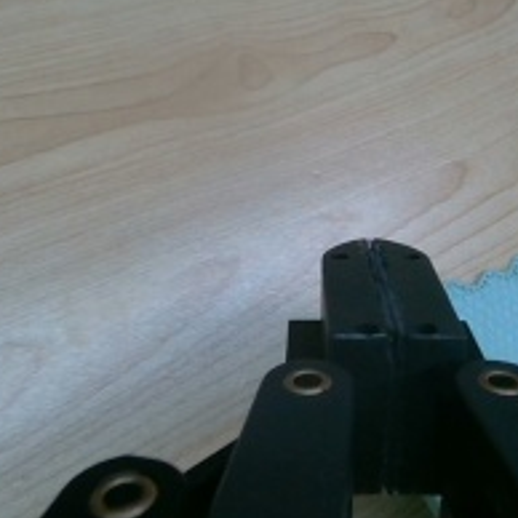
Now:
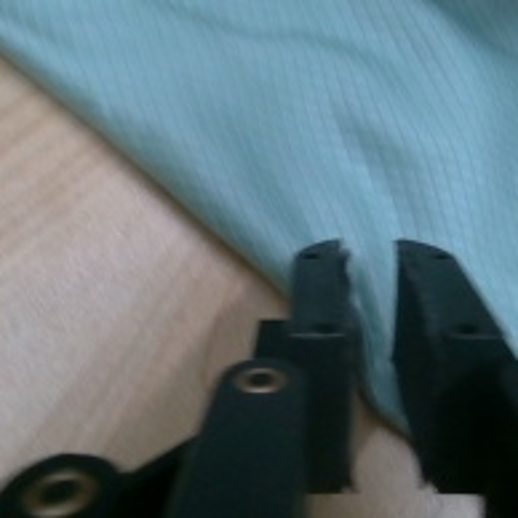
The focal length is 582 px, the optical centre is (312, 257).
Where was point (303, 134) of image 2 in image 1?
out of view
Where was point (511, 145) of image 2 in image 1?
out of view
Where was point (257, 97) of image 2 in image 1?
out of view
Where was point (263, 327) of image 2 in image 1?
on the gripper
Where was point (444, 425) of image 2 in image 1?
on the gripper
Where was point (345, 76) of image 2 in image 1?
out of view
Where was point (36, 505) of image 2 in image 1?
on the gripper
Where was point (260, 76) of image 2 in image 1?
out of view
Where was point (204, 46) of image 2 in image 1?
out of view
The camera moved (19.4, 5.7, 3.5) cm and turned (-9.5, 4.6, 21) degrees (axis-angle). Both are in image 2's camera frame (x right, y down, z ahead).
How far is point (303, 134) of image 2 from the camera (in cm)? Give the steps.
In image 1: out of view, so can't triangulate
Depth by eye ≈ 11.4 cm
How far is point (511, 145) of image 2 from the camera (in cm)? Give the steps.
In image 1: out of view, so can't triangulate
Depth by eye ≈ 12.8 cm
